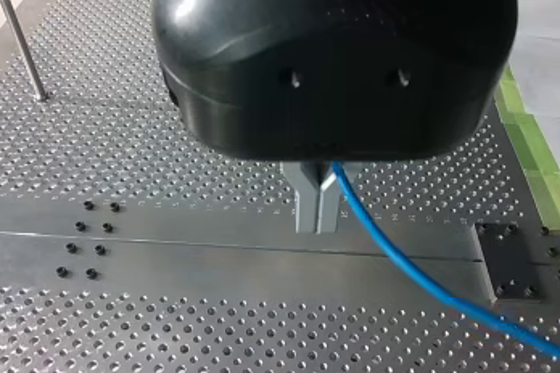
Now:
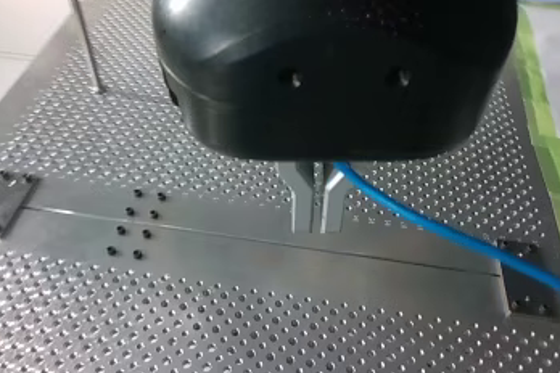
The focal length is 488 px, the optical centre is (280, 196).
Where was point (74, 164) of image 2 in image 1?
[17, 180]
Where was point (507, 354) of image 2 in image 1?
[498, 343]
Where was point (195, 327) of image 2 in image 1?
[161, 348]
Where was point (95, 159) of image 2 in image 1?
[40, 172]
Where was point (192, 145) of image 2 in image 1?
[146, 149]
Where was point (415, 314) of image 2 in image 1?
[398, 310]
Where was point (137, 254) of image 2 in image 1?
[91, 273]
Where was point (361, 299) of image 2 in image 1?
[340, 300]
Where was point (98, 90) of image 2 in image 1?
[41, 98]
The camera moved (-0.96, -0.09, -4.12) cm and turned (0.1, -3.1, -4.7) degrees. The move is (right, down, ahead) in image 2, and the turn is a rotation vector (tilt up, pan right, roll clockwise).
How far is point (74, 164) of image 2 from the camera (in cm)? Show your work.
Match in image 1: (17, 180)
Lens distortion: small
Without the rotation = (17, 180) rotated by (-0.1, 3.1, 4.7) degrees = (52, 161)
Disparity in x = 52 - 74 = -22 px
Pixels from centre = 52 - 280 = -228 px
Depth = (focal length * move right - pixels from centre * move ahead) / disparity = (488 * (-0.96) - (-228) * (-4.12)) / (-22) = (-468.48 - 939.36) / (-22) = -1407.84 / (-22) = 64.0 cm
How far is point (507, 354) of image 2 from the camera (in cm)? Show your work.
Match in image 1: (498, 343)
Lens distortion: small
Without the rotation = (498, 343) rotated by (-0.1, 3.1, 4.7) degrees = (517, 367)
Disparity in y = 367 - 354 = 13 px
Pixels from centre = 367 - 196 = 171 px
Depth = (focal length * move down - pixels from centre * move ahead) / disparity = (488 * (-0.09) - 171 * (-4.12)) / 13 = (-43.92 - (-704.52)) / 13 = 660.6 / 13 = 50.8 cm
